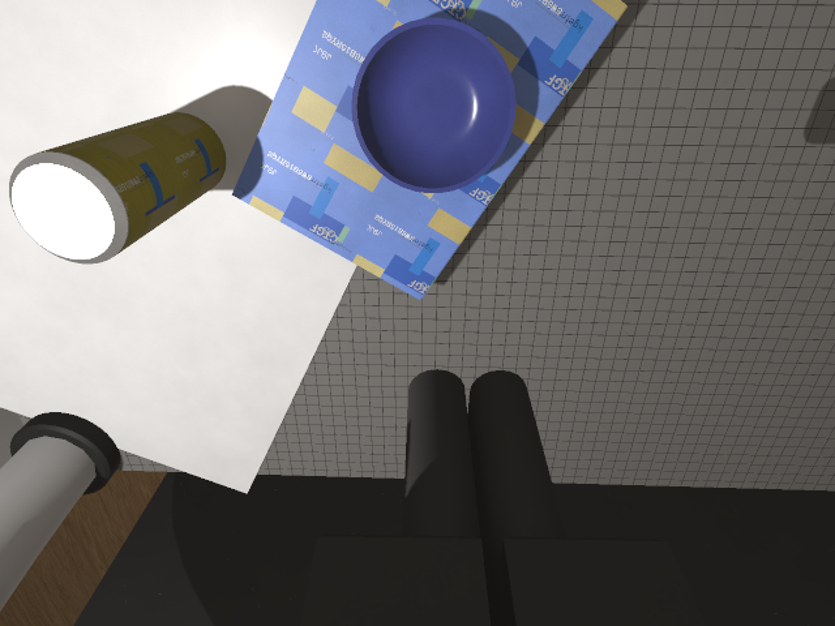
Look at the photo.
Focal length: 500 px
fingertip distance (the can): 8 inches.
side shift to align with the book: 3 inches to the left.
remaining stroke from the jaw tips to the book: 9 inches.
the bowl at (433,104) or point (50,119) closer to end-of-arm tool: The bowl.
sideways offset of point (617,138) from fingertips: 5 inches to the right.
